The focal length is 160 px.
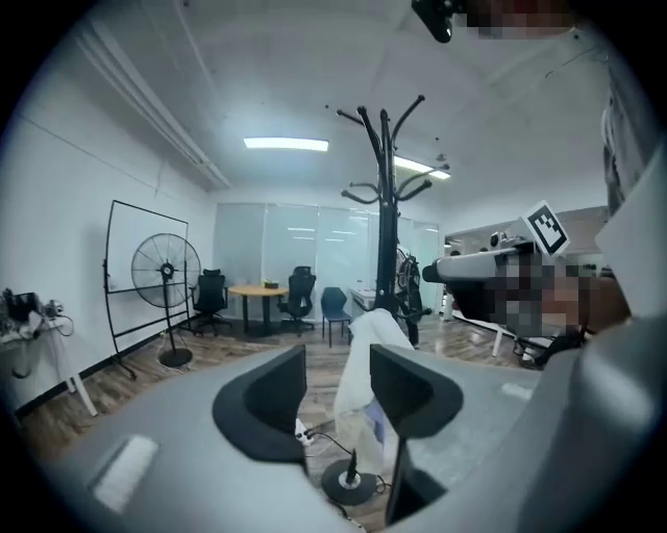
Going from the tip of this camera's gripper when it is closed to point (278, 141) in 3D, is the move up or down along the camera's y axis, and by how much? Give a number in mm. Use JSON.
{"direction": "up", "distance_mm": 1788}

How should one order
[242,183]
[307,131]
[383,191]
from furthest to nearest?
1. [242,183]
2. [307,131]
3. [383,191]

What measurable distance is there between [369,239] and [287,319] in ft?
7.614

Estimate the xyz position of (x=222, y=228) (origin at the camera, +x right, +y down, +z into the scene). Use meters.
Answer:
(-2.254, -0.816, 2.691)

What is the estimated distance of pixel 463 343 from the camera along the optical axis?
204.7cm

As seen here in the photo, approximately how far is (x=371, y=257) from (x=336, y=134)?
2498mm

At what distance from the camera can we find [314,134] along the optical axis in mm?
2328

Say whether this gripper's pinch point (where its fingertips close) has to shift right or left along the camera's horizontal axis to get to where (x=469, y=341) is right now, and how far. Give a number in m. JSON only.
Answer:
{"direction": "right", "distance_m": 2.276}

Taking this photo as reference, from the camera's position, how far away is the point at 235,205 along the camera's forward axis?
271.2 centimetres

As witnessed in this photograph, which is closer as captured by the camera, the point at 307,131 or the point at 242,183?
the point at 307,131

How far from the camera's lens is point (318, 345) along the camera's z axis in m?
2.135

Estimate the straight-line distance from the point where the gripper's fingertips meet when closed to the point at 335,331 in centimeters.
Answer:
276.4

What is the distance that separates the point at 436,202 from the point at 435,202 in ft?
0.119

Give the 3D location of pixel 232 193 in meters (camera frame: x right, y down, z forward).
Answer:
(-2.087, -1.557, 2.684)

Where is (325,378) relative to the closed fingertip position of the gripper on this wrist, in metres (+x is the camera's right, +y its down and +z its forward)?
(-0.107, 1.070, 1.307)

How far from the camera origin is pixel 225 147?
2148 millimetres

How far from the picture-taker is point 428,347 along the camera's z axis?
6.755 feet

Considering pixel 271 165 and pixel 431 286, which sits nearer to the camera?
pixel 271 165

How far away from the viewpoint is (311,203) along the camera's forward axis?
9.833 ft

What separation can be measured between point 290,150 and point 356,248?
94.53 inches

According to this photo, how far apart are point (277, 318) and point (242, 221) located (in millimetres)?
2031

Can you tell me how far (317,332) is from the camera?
2.581 m

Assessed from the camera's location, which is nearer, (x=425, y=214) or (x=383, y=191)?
(x=383, y=191)

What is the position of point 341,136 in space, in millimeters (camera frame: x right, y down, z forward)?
(109, -2428, 2367)

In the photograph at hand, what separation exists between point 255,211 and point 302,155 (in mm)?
1473

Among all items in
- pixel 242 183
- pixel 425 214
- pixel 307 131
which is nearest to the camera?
pixel 307 131

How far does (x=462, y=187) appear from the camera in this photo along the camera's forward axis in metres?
2.811
